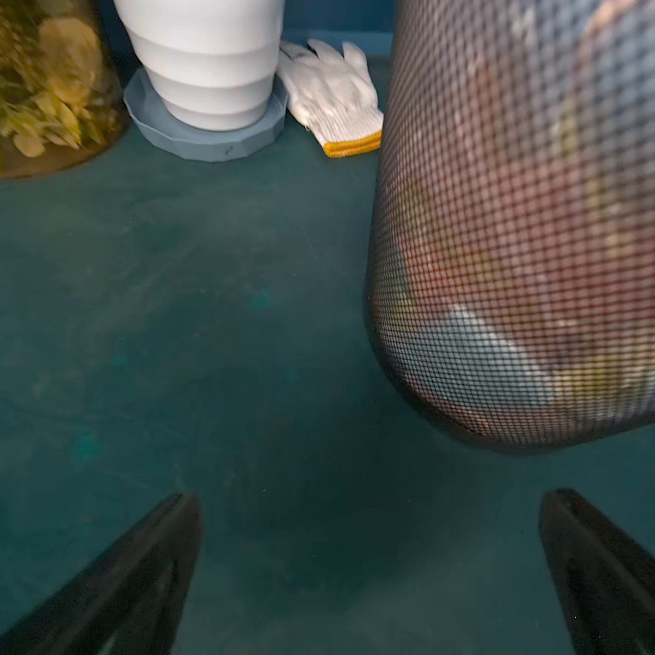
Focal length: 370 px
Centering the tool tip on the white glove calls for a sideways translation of 0.03 m left.
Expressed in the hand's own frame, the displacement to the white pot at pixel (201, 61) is 0.12 m left, 0.12 m up and 0.25 m forward.
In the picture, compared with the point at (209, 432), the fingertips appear lower.
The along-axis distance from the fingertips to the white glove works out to 0.35 m.
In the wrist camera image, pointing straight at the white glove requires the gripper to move up.
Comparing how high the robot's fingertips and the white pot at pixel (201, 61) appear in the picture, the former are lower.
